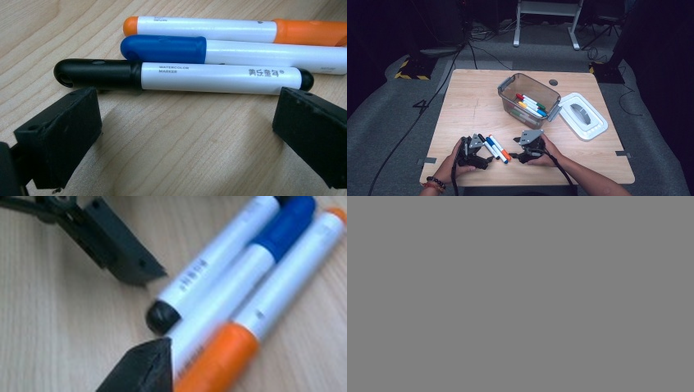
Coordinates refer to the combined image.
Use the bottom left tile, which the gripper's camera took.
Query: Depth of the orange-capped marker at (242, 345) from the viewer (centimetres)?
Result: Around 14.0 centimetres
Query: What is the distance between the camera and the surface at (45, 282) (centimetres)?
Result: Around 19.0 centimetres
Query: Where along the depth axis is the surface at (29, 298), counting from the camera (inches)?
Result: Around 7.3 inches
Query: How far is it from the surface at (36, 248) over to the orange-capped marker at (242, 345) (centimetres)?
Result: Around 11.7 centimetres
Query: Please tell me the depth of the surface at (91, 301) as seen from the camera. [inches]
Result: Around 7.1 inches
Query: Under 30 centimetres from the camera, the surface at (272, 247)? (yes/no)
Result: Yes
